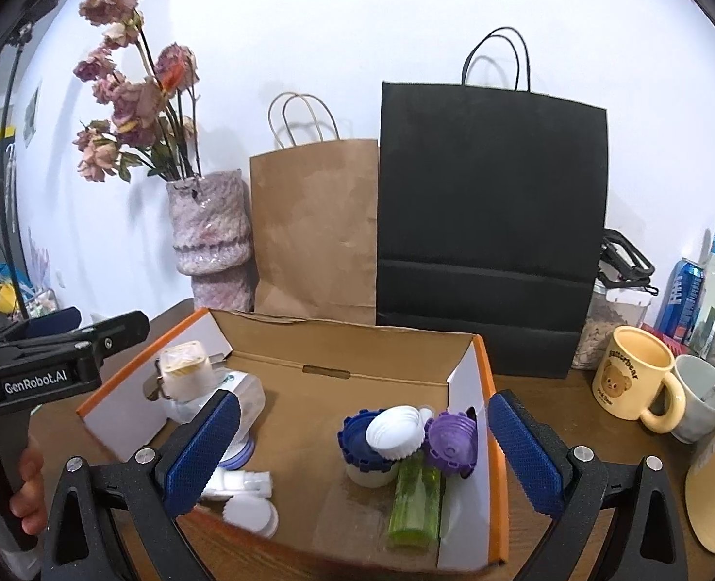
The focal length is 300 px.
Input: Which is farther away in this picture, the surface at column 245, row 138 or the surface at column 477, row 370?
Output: surface at column 245, row 138
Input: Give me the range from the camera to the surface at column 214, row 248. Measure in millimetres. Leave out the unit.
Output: 392
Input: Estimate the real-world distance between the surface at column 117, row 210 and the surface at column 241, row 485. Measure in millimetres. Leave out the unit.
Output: 783
